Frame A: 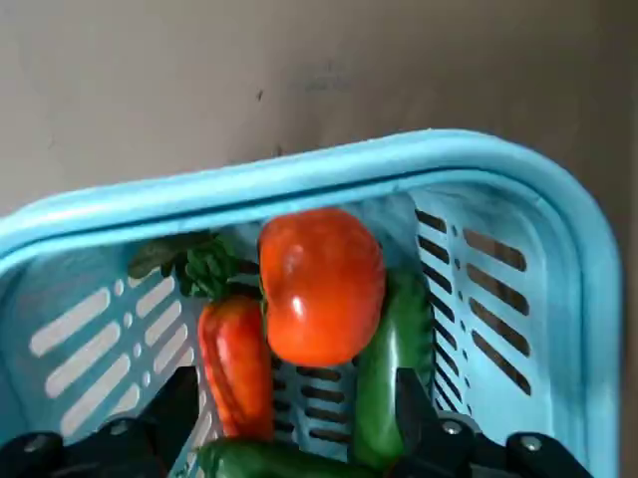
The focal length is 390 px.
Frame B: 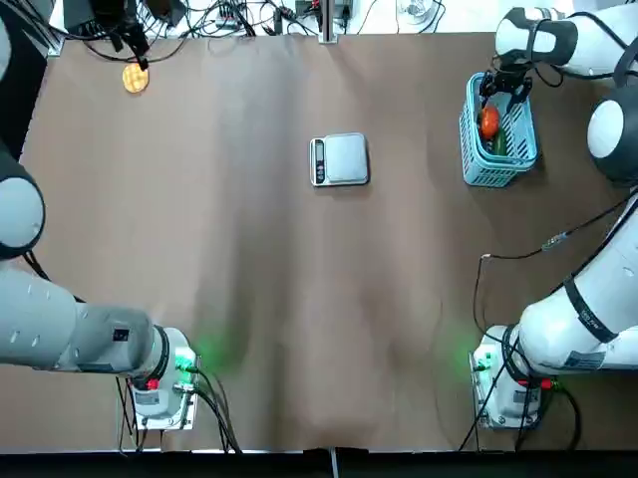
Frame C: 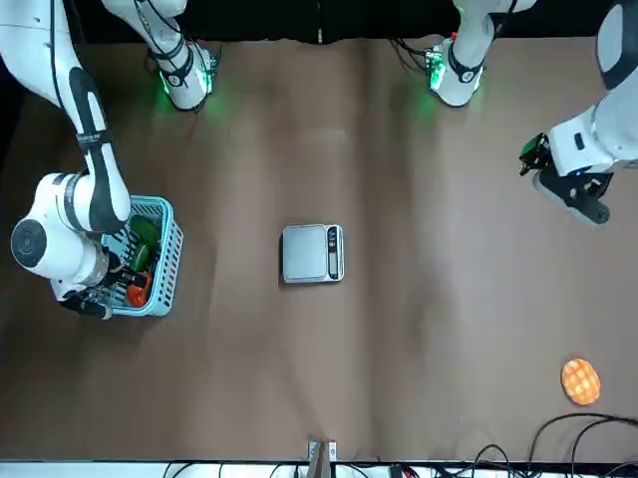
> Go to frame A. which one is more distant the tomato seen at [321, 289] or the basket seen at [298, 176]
the tomato
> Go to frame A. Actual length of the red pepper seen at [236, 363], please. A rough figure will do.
I'd say 91 mm.
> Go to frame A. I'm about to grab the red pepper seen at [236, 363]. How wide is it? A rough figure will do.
41 mm wide.
